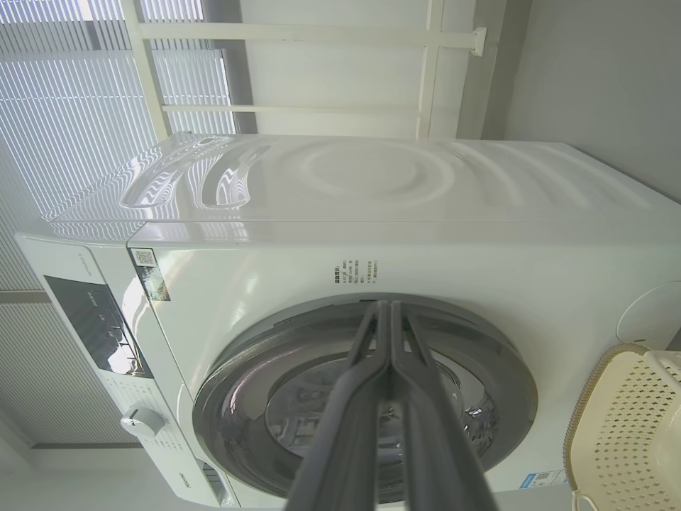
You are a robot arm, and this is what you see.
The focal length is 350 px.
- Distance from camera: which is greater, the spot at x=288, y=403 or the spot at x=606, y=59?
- The spot at x=606, y=59
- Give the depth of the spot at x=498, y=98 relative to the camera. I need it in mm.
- 1028 millimetres
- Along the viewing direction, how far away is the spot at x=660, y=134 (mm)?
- 504 millimetres
